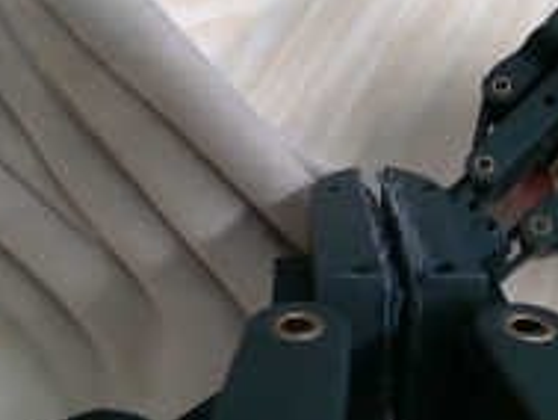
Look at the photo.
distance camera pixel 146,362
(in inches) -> The camera is 5.5 in from pixel 146,362.
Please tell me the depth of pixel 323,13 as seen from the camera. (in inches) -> I'd estimate 9.9 in.
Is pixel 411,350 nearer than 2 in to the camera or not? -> nope
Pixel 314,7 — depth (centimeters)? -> It's roughly 25.1 cm from the lens.
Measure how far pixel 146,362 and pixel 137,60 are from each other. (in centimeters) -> Best guess: 6.5 cm.
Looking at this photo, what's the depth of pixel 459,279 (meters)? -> It's about 0.078 m away.
